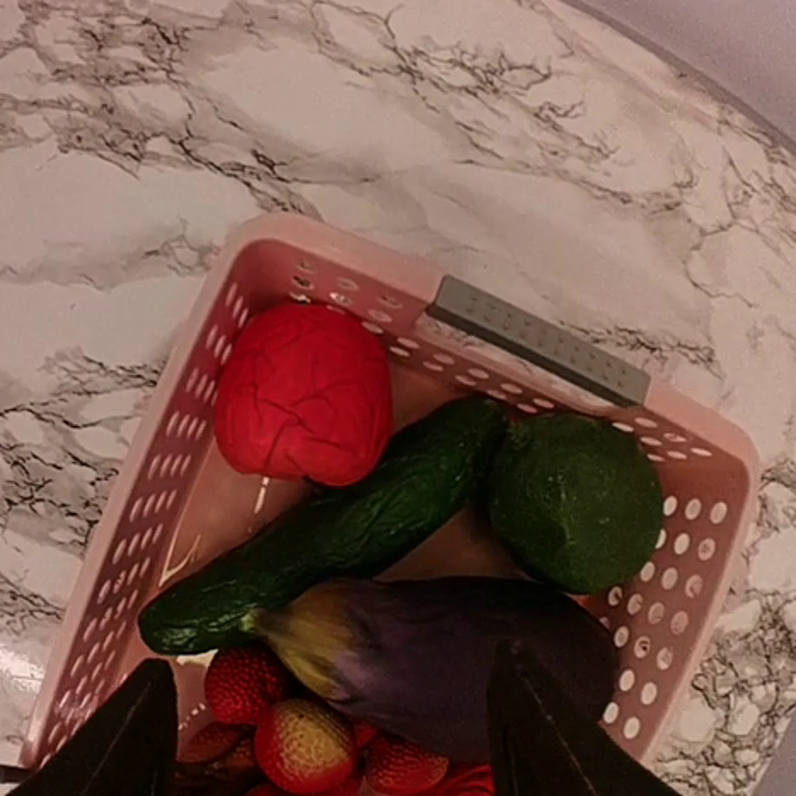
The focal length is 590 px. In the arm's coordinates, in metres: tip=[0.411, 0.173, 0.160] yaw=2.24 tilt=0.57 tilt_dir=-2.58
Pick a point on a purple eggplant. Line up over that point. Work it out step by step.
Purple eggplant: at (396, 653)
Going straight down, the gripper lands at: (302, 571)
Error right in the image ≈ 0.027 m
Error up in the image ≈ -0.021 m
Image right, in the arm's axes = (cos(yaw), sin(yaw)) = (cos(2.24), sin(2.24)) = (-0.620, 0.784)
Image up, in the arm's axes = (-sin(yaw), cos(yaw)) = (-0.784, -0.620)
Move = error right × image right + error up × image up = 0.027 × (-0.620, 0.784) + (-0.021) × (-0.784, -0.620) = (0.000, 0.034) m
Goal = tip + move = (0.411, 0.173) + (0.000, 0.034) = (0.411, 0.207) m
Distance to move = √(0.000² + 0.034²) = 0.034 m
Lined up before moving (within 0.02 m)? 0.034 ≥ 0.02, so no
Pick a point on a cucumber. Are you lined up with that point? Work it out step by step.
Cucumber: at (351, 530)
Going straight down, the gripper lands at: (302, 571)
Error right in the image ≈ 0.018 m
Error up in the image ≈ 0.014 m
Image right, in the arm's axes = (cos(yaw), sin(yaw)) = (cos(2.24), sin(2.24)) = (-0.620, 0.784)
Image up, in the arm's axes = (-sin(yaw), cos(yaw)) = (-0.784, -0.620)
Move = error right × image right + error up × image up = 0.018 × (-0.620, 0.784) + 0.014 × (-0.784, -0.620) = (-0.022, 0.005) m
Goal = tip + move = (0.411, 0.173) + (-0.022, 0.005) = (0.389, 0.178) m
Distance to move = √((-0.022)² + 0.005²) = 0.023 m
Lined up (within 0.02 m)? 0.023 ≥ 0.02, so no
